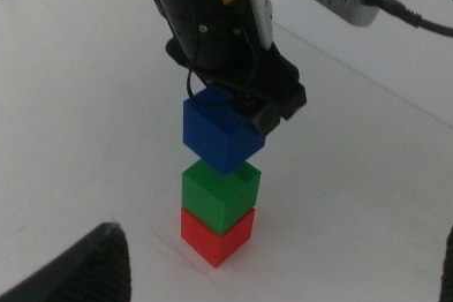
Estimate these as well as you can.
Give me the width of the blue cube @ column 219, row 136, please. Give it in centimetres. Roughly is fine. Best guess: 6 centimetres.
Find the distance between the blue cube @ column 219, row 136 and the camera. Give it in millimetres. Estimated at 396 millimetres.
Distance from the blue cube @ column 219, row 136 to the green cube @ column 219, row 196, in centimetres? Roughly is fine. The distance is about 7 centimetres.
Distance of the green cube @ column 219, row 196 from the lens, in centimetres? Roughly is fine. Roughly 44 centimetres.
